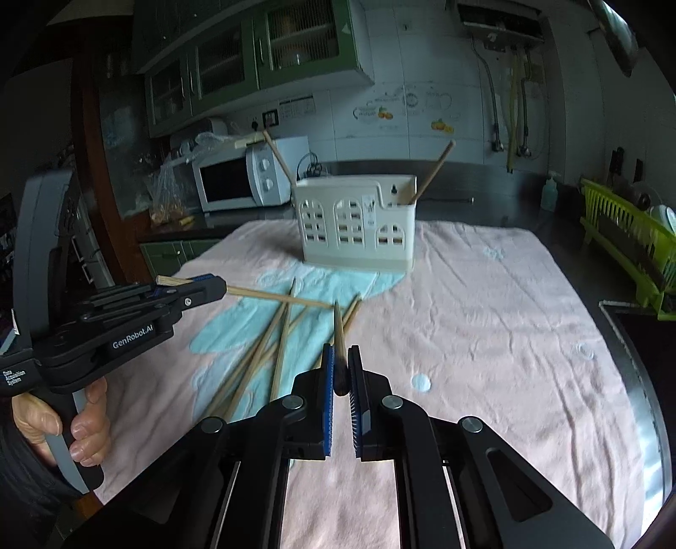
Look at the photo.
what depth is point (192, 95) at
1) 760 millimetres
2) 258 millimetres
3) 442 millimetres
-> 1)
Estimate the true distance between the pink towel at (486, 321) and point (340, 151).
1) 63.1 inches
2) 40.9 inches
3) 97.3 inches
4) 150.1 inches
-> 2)
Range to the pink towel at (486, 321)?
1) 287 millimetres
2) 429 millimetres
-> 1)
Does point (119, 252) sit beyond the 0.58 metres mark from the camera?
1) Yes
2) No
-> 1)
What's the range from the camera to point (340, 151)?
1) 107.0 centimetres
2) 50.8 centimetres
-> 1)
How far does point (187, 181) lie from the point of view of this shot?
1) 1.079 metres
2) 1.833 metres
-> 1)
